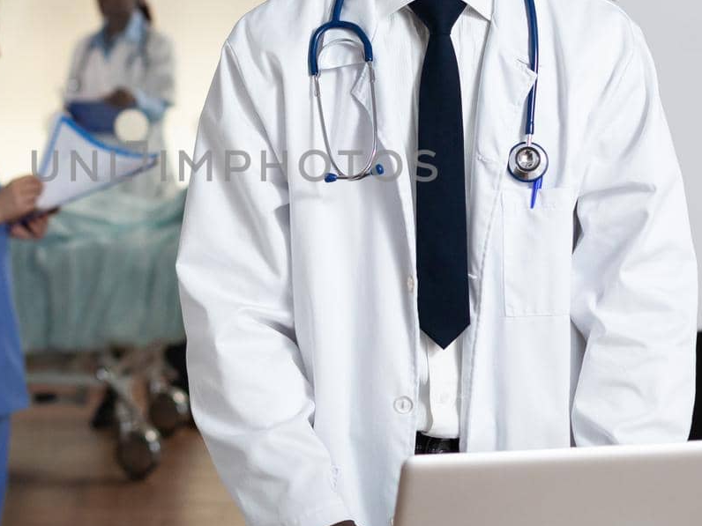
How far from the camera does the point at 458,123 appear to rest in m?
1.58

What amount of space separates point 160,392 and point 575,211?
1.69 m

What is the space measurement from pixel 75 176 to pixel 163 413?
24.0 inches

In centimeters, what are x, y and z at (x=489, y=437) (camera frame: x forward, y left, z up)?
(160, -15, -19)

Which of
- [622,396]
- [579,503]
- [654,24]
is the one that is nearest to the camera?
[579,503]

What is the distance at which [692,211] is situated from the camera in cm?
293

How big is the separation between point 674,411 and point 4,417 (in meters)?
1.58

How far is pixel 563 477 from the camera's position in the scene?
1063 millimetres

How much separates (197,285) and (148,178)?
1.55 metres

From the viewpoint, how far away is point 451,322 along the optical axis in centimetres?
159

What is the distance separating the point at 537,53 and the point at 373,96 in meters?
0.19

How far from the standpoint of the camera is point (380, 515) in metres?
1.61

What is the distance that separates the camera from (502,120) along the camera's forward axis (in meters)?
1.61

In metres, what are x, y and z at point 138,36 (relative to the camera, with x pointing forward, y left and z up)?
(3.04, 0.46, 0.49)

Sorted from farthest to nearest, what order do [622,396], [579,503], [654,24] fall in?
[654,24] > [622,396] > [579,503]

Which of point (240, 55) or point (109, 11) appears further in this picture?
point (109, 11)

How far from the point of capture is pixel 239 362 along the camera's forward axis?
153 centimetres

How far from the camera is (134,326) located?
314 cm

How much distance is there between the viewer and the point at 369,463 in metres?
1.60

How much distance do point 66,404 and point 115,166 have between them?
58 centimetres

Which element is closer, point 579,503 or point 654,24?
point 579,503

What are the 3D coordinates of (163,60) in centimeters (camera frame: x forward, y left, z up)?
(304, 41, 44)

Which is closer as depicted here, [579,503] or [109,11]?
[579,503]
